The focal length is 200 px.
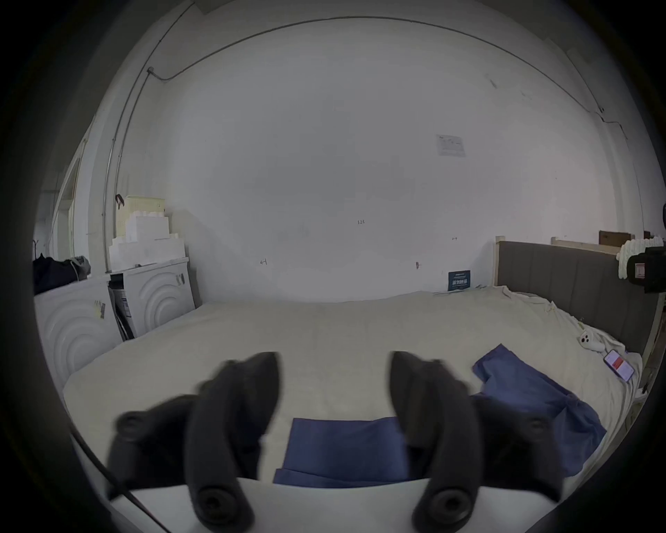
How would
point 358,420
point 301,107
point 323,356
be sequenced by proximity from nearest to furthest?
1. point 358,420
2. point 323,356
3. point 301,107

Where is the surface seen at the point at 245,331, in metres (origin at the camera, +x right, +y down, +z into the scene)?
(-0.380, 0.280, 0.767)

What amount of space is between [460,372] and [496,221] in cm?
119.1

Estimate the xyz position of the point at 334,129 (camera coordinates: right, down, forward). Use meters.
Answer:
(0.003, -0.879, 1.057)

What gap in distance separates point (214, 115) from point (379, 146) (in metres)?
1.337

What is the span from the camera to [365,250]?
45.99 inches

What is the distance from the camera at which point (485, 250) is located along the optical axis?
3.572 feet

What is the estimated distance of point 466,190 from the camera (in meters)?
1.045

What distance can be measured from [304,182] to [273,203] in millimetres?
237

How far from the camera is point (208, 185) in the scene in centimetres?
118.5

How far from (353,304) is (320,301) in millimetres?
261

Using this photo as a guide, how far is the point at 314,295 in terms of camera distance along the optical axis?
4.054 feet

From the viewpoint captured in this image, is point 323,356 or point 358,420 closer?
point 358,420

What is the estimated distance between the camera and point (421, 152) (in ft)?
3.398

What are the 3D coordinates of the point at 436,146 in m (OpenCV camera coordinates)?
(0.671, -0.789, 1.017)

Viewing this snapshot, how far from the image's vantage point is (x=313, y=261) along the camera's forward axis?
47.47 inches

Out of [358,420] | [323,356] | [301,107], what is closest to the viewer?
[358,420]

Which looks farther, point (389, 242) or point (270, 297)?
point (270, 297)

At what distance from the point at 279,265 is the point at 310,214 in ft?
1.258

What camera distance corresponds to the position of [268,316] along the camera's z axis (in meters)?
0.944

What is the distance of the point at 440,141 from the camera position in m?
1.008

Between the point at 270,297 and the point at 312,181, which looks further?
the point at 270,297

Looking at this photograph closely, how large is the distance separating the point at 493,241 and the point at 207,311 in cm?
192.8
